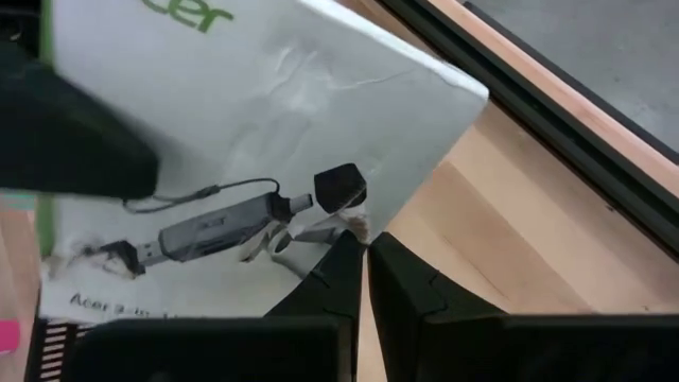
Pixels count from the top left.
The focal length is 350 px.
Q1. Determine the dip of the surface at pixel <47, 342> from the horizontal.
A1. 71°

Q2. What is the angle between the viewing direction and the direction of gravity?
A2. 23°

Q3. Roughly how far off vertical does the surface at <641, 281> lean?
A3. 90°

